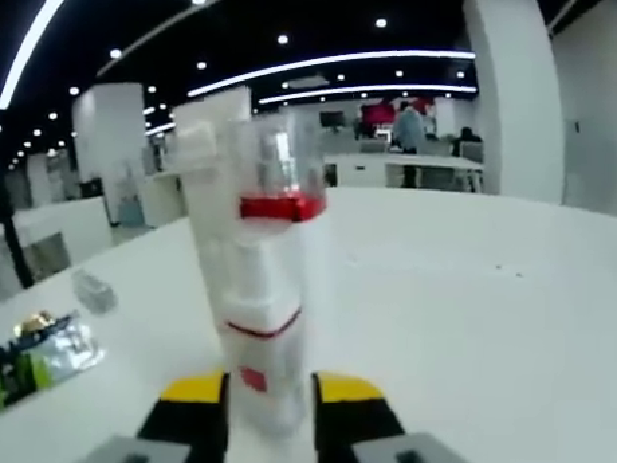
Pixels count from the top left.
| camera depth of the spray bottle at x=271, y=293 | 11 centimetres |
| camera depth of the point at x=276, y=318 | 11 centimetres |
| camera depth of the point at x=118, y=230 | 355 centimetres |
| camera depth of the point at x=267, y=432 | 13 centimetres |
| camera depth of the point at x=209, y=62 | 406 centimetres |
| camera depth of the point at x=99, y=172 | 345 centimetres |
